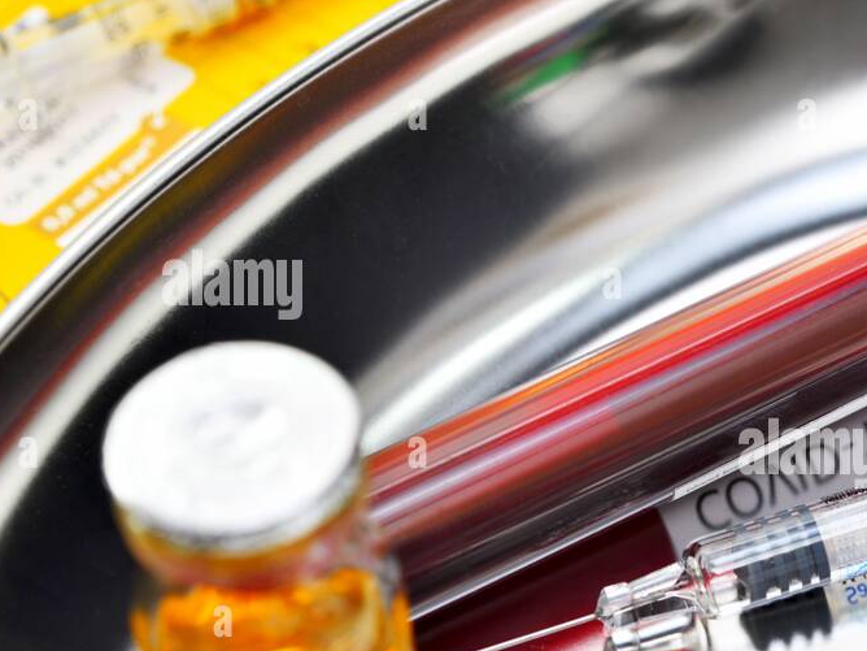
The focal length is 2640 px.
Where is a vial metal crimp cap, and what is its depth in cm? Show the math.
Location: (235, 446)
Endpoints: (107, 471), (360, 422)
Span in the image = √((360 - 107)² + (471 - 422)²) = 258 px
Actual span ≈ 1.8 cm
Distance from the camera = focal length · actual span / span in the image = 2640 · 1.8 / 258 = 18.4 cm
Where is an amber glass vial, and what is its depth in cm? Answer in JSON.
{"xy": [273, 625], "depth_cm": 19.2}
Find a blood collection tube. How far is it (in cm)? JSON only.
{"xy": [806, 342], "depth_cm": 23.3}
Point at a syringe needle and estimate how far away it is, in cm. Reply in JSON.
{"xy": [519, 639], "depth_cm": 22.5}
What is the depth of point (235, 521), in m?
0.178
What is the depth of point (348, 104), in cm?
24.1
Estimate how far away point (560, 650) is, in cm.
22.5
